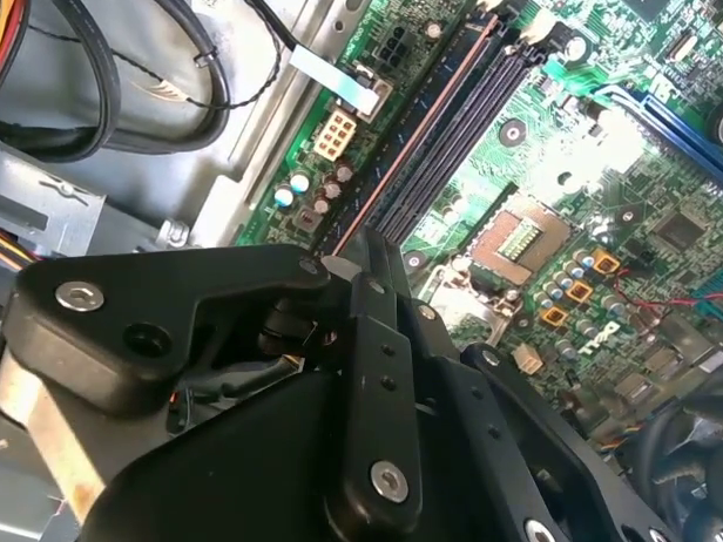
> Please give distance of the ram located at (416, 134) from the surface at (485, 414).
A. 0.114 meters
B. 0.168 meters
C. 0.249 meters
A
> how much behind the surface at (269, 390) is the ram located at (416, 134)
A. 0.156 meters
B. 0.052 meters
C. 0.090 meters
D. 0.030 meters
C
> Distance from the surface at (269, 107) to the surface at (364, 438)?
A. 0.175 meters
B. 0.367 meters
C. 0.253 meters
A
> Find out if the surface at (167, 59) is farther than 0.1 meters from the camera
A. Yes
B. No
A
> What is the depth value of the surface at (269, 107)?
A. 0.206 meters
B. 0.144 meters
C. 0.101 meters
A
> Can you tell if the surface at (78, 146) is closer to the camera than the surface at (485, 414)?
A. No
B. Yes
A
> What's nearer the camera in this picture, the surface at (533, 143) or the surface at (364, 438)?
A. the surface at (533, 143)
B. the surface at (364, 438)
B
